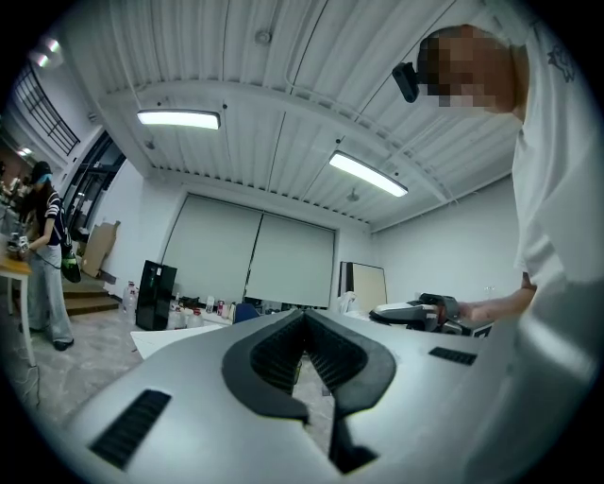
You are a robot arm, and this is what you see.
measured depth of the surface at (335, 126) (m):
1.23
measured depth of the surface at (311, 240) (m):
3.42
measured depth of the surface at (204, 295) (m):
2.39
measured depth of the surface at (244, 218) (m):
3.03
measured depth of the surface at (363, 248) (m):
3.54
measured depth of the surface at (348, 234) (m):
3.47
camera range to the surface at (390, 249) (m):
3.18
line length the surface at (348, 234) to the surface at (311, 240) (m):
0.94
